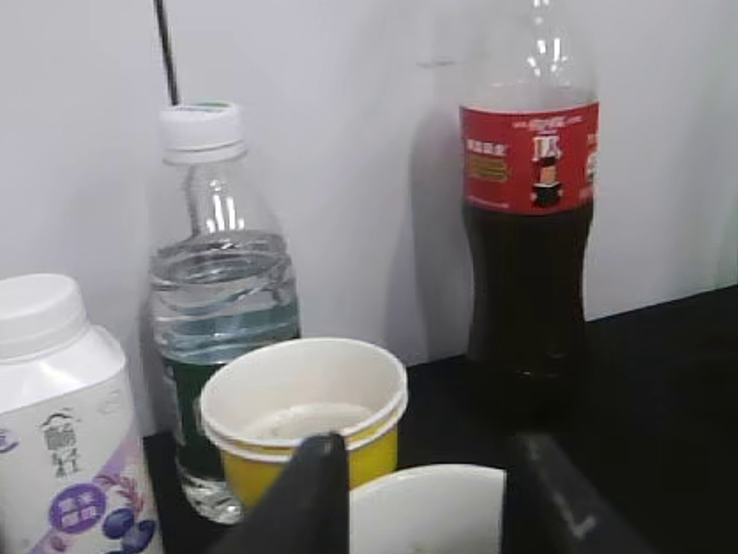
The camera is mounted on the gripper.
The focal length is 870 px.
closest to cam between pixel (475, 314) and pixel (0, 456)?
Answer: pixel (0, 456)
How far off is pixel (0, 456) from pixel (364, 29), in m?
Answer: 0.249 meters
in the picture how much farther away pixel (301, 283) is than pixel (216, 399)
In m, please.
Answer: 0.138 meters
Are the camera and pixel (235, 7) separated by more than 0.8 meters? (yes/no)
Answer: no
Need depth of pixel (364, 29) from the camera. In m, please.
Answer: 0.421 meters
